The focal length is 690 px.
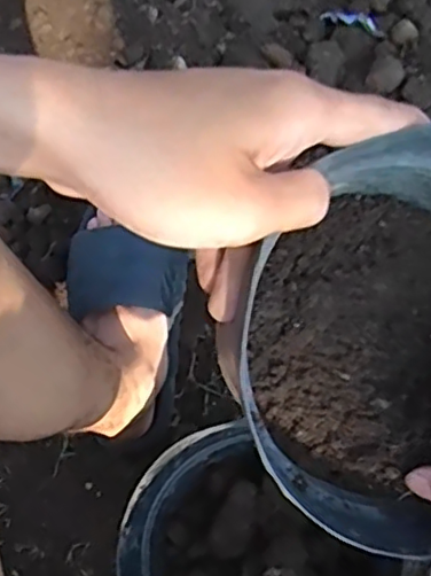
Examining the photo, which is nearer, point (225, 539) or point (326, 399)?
point (326, 399)

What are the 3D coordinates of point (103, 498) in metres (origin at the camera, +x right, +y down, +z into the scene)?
(-0.117, 0.220, 0.697)

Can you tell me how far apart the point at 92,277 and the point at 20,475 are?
22.4cm

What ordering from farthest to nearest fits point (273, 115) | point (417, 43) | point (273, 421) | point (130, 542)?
point (417, 43) > point (130, 542) > point (273, 421) > point (273, 115)

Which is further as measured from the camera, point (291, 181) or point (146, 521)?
point (146, 521)

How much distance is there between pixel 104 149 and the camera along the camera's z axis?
0.764ft

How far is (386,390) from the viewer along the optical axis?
1.147ft

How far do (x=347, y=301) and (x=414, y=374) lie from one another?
0.053 m

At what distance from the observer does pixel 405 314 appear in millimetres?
369

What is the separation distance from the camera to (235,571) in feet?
1.887

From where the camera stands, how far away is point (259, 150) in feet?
0.833

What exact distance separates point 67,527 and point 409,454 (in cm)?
46.4

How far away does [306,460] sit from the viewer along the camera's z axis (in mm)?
330

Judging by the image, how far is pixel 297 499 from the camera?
0.951 ft

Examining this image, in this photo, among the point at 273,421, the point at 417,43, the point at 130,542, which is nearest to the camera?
the point at 273,421

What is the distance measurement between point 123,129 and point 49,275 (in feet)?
1.835

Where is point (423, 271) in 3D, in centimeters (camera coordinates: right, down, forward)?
(10.6, -0.7, 37.1)

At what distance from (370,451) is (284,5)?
684 mm

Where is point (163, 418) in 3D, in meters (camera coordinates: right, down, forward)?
(-0.054, 0.136, 0.709)

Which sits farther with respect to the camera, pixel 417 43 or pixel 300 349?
pixel 417 43

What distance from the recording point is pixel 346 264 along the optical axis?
0.354 meters

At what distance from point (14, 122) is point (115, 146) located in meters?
0.033

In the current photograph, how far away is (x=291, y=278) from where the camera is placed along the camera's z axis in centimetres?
33.8
